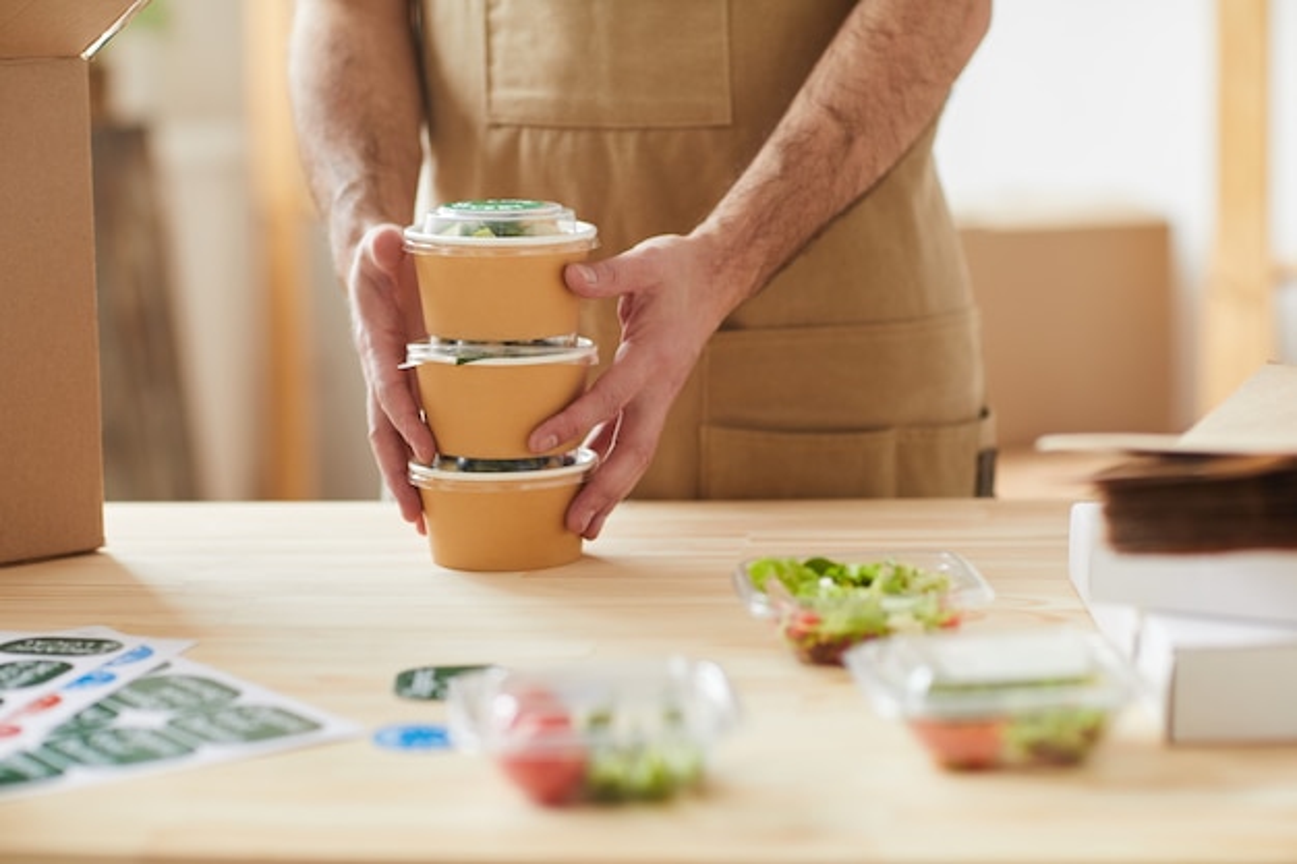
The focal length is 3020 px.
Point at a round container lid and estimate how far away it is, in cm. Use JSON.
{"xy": [500, 353], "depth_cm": 177.2}
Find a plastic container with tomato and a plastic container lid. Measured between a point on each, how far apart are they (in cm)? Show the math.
Plastic container with tomato: at (595, 726), depth ≈ 137.5 cm
Plastic container lid: at (991, 674), depth ≈ 140.6 cm
Gap across the image ≈ 18.5 cm
Depth gap = 140.6 − 137.5 = 3.1 cm
Distance = √(gap across the image² + depth gap²) = √(18.5² + 3.1²) = 18.8 cm
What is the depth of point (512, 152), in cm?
221.0
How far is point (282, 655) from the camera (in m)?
1.632
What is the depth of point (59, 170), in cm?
188.9
